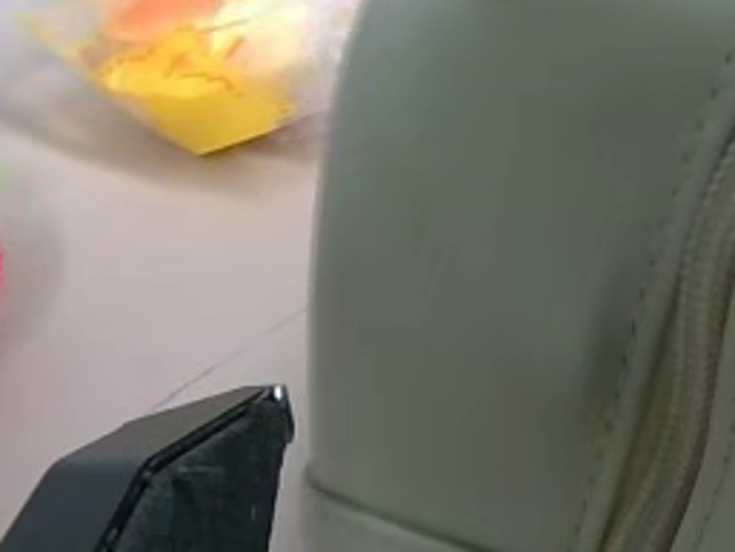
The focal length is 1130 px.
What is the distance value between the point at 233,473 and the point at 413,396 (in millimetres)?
34

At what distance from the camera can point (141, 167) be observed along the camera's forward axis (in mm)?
349

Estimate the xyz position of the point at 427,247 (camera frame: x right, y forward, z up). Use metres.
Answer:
(0.006, 0.114, 0.003)

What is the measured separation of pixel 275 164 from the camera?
0.352 m

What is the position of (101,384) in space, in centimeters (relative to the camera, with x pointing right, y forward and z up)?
(-5.9, 27.3, -2.5)

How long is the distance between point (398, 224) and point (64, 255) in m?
0.215

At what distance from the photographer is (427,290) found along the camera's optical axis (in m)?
0.116

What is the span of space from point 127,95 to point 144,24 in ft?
0.067

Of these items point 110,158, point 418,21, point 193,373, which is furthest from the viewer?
point 110,158

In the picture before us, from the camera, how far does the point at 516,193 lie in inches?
4.17

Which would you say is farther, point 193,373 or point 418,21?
point 193,373

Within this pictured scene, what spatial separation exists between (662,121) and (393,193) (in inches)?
1.19

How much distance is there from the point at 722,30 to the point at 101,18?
278 millimetres

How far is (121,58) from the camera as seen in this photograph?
33.6cm

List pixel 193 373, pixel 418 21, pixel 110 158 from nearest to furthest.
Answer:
pixel 418 21 < pixel 193 373 < pixel 110 158

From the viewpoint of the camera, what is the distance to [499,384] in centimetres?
11.6

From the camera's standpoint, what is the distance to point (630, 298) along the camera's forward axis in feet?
0.334

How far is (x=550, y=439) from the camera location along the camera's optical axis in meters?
0.115

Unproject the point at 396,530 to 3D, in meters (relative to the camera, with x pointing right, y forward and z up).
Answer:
(0.003, 0.134, -0.030)

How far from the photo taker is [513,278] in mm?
109
